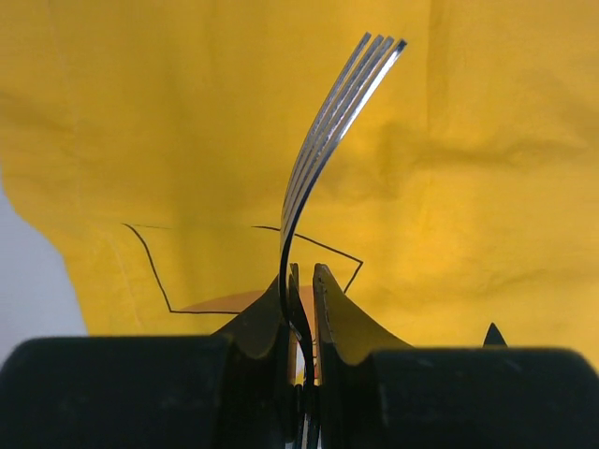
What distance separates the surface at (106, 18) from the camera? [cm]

About 20.5 cm.

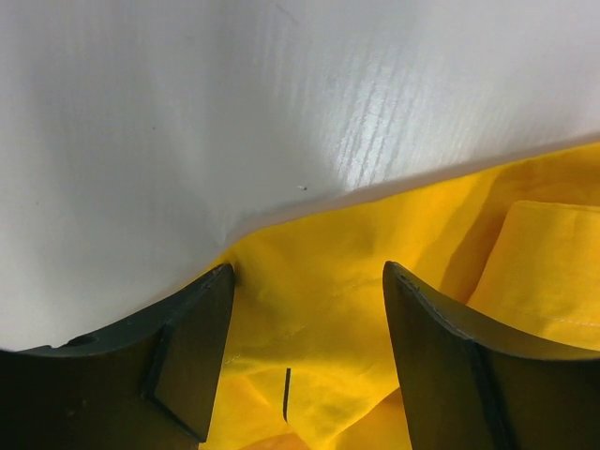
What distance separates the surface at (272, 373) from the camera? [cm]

About 15.9 cm.

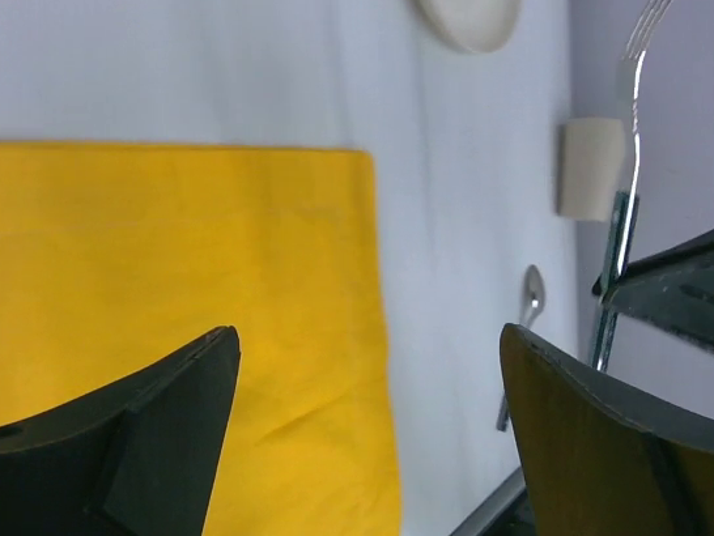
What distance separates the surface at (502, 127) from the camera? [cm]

About 57.6 cm.

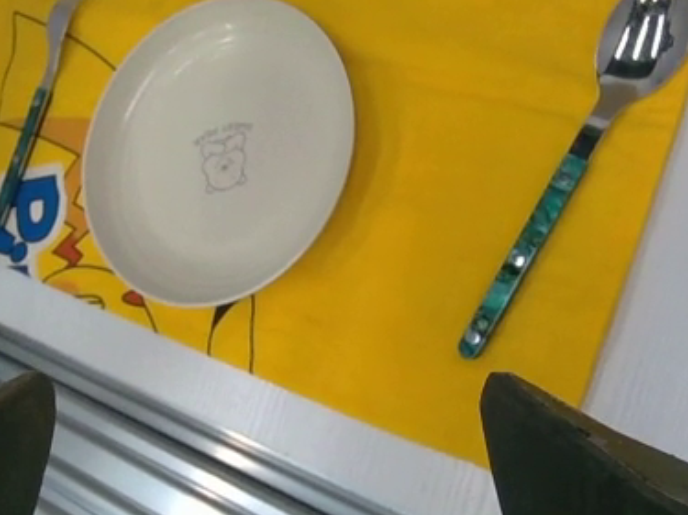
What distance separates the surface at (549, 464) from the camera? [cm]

About 11.6 cm.

